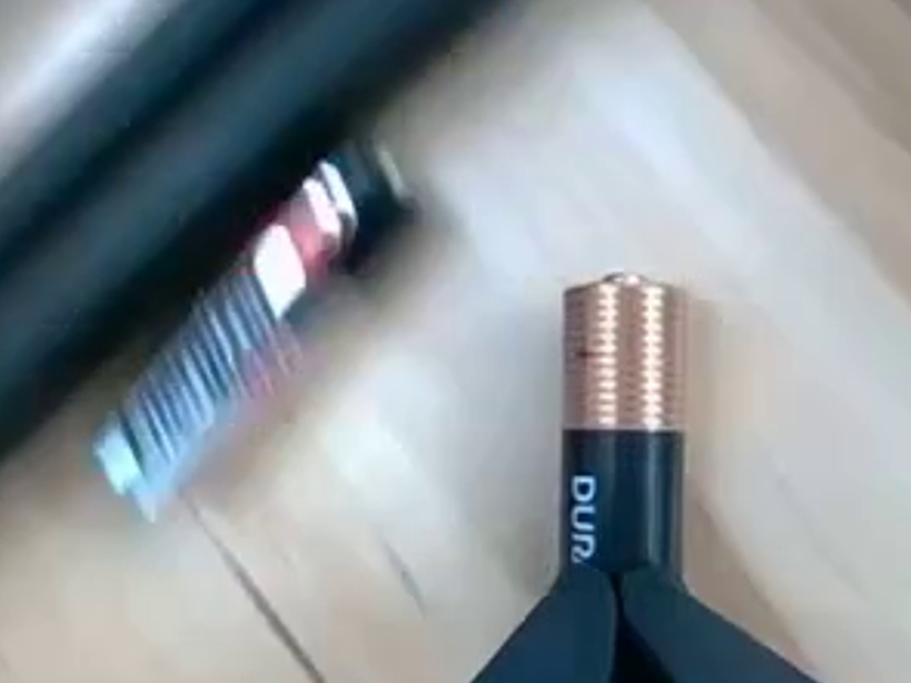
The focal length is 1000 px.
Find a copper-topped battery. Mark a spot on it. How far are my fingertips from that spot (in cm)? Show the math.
Where the fingertips would meet: pixel (624, 620), depth ≈ 11.0 cm
Copper-topped battery: pixel (625, 310), depth ≈ 11.0 cm
Ahead = object depth - fingertip depth = 11.0 - 11.0 = 0.0 cm
Right of the fingertips ≈ 0.0 cm
Down from the fingertips ≈ -3.4 cm
Distance = √(ahead² + right² + down²) = √(0.0² + 0.0² + (-3.4)²) = 3.4 cm
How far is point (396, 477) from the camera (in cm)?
12.4
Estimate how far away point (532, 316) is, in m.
0.120
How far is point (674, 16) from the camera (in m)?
0.115
